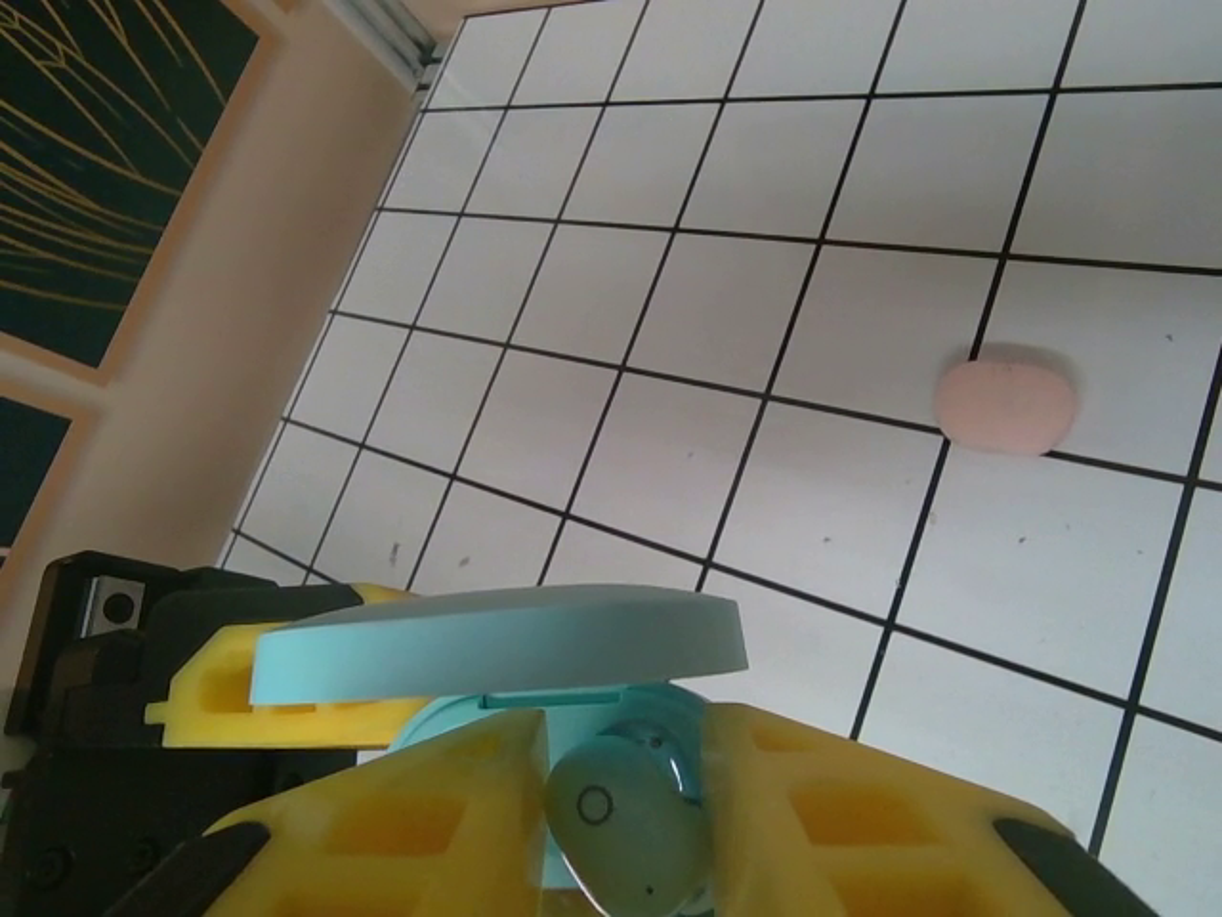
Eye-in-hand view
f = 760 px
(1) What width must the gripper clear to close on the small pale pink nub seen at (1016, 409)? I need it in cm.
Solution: 4.1 cm.
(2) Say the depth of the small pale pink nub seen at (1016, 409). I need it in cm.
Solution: 34.4 cm.
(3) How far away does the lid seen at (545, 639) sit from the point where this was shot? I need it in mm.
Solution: 70 mm.
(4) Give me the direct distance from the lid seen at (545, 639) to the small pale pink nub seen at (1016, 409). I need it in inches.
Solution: 13.3 in.
